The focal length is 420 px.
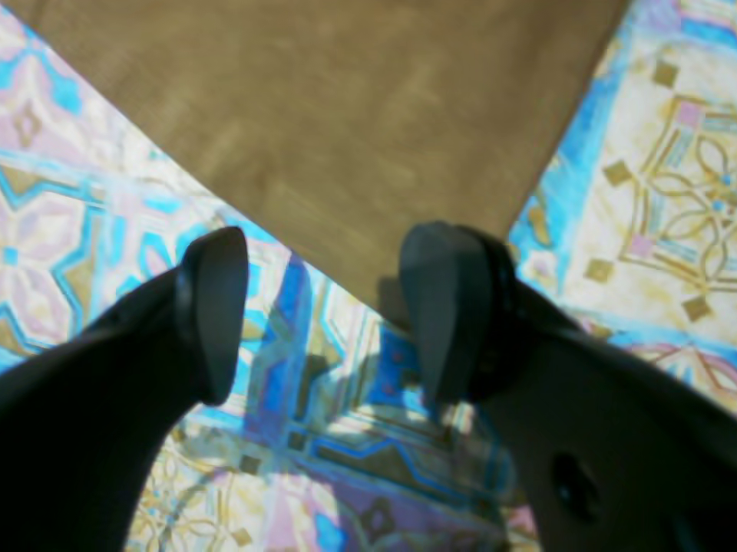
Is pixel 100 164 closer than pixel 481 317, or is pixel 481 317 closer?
pixel 481 317

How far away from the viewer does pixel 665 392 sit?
0.058 m

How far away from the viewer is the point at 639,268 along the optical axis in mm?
152

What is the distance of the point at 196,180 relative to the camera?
0.164m

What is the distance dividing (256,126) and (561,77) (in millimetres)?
111

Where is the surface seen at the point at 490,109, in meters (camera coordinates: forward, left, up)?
(0.152, -0.043, 0.060)

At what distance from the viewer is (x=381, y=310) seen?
0.529 feet

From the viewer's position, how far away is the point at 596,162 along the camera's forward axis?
0.150m

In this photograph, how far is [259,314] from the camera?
166 millimetres

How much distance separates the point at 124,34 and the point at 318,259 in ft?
0.395

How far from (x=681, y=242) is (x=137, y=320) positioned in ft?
0.556

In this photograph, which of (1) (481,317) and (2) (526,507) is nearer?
(1) (481,317)

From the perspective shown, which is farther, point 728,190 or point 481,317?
point 728,190

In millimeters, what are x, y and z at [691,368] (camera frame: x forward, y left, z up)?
(153, -114, -33)

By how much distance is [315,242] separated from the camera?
6.36 inches

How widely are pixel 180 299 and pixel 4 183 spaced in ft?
0.528

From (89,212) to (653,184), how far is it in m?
0.217

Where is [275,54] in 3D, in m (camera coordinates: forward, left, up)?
(0.157, 0.035, 0.085)

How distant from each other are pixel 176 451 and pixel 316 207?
120 mm

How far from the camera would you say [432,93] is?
0.503 feet

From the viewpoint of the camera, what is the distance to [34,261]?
0.569 ft
